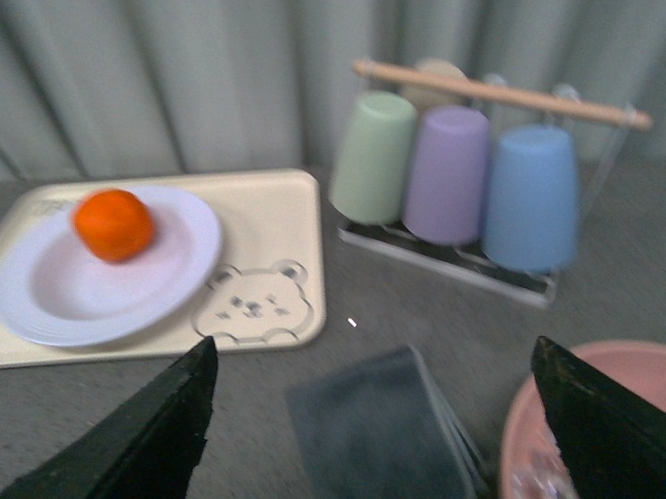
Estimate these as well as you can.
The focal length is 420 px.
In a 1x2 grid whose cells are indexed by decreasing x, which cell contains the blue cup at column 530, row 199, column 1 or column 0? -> column 0
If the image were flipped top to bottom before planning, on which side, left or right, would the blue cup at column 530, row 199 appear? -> right
